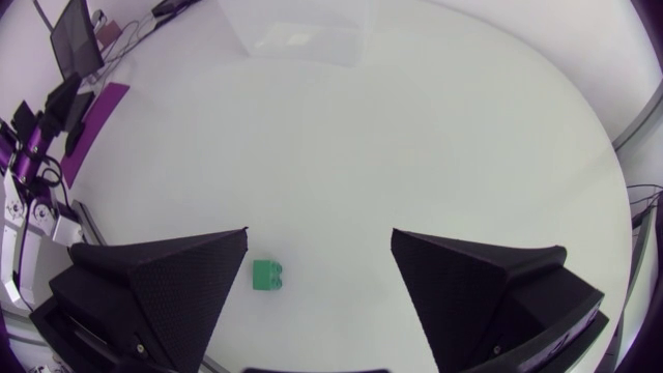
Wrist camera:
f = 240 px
[INFO] larger camera distance the spot at 354,310 or the spot at 327,159: the spot at 327,159
[INFO] the spot at 205,117 range from camera: 362 millimeters
[INFO] the spot at 206,34 to the spot at 354,310 straight line: 700 millimeters
